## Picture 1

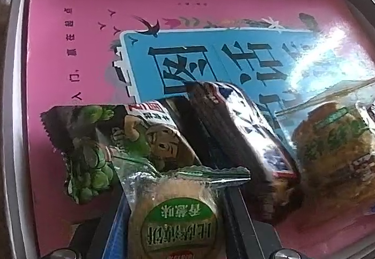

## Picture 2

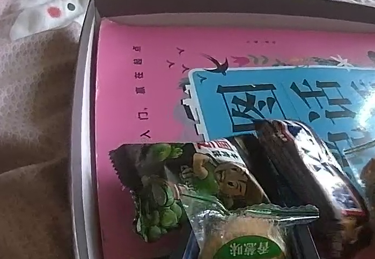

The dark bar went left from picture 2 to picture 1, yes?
Yes
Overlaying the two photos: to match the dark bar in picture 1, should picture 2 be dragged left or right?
Left
